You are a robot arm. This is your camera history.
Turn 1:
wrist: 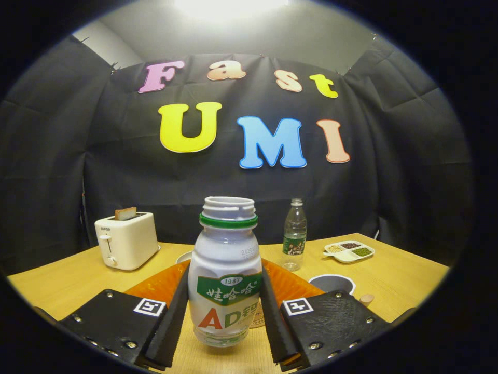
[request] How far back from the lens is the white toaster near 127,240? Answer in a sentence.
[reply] Seen from the camera, the white toaster near 127,240 lies at a depth of 31.9 centimetres.
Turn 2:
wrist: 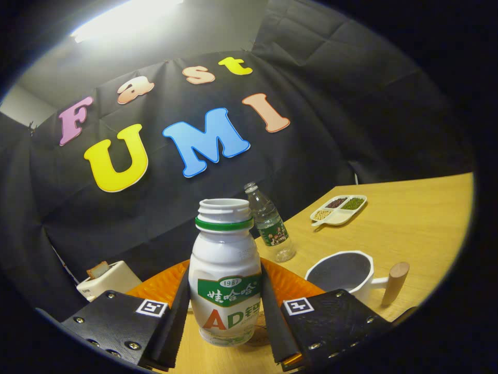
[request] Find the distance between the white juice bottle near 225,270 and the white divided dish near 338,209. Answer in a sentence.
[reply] The white divided dish near 338,209 lies at a distance from the white juice bottle near 225,270 of about 48.9 centimetres.
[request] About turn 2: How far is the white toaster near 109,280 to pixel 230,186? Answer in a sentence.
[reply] From the white toaster near 109,280 to pixel 230,186 it is 63.5 centimetres.
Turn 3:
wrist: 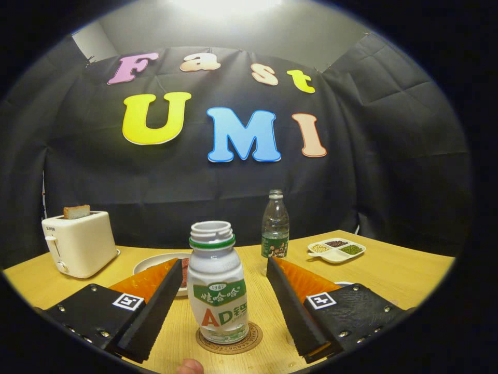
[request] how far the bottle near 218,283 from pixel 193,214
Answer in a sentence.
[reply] The vector from the bottle near 218,283 to pixel 193,214 has a length of 58.0 centimetres.
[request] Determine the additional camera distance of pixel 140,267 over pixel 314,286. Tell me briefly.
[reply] Depth-wise, pixel 140,267 exceeds pixel 314,286 by 17.3 centimetres.
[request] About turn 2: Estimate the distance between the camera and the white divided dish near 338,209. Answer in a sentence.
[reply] The estimated depth of the white divided dish near 338,209 from the camera is 48.1 centimetres.
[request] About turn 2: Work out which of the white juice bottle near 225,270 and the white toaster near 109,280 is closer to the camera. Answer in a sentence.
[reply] Out of the white juice bottle near 225,270 and the white toaster near 109,280, closest to the camera is the white juice bottle.
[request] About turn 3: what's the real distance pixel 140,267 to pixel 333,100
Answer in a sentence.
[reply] A straight line from pixel 140,267 to pixel 333,100 would be 149.8 centimetres long.
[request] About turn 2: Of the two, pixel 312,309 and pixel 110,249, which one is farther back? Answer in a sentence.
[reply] Of pixel 312,309 and pixel 110,249, the one farther from the camera is pixel 110,249.
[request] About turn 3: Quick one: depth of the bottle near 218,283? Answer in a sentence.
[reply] The distance between the lens and the bottle near 218,283 is 10.9 centimetres.
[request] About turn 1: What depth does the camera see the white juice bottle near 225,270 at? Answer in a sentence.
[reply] Looking through the camera, the white juice bottle near 225,270 is about 9.3 centimetres away.
